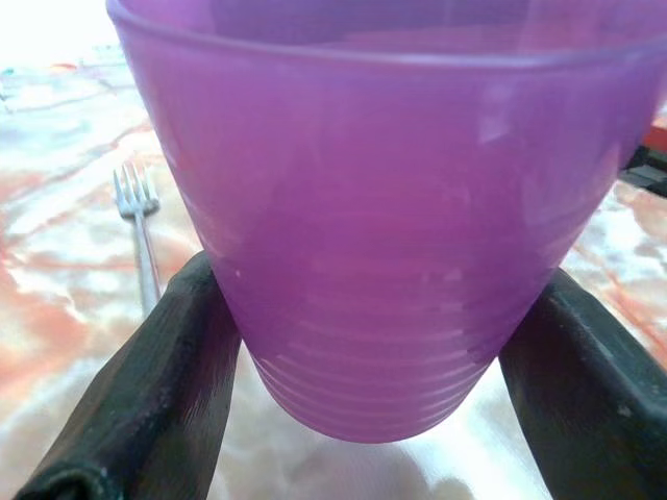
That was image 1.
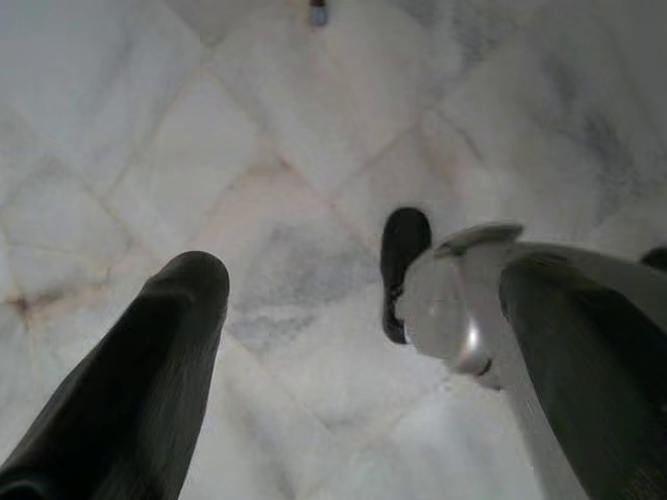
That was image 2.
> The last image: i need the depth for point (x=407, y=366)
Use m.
Its depth is about 0.626m.
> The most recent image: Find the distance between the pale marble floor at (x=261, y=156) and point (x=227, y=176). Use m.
Around 0.060m.
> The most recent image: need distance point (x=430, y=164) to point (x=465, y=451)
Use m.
Close to 0.435m.
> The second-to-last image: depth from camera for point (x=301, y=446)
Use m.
It's 0.132m away.
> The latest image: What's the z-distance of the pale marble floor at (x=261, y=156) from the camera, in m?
0.620m, roughly.
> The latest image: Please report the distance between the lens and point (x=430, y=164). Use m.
Looks like 0.598m.
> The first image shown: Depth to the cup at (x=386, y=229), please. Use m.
The cup at (x=386, y=229) sits about 0.054m away.
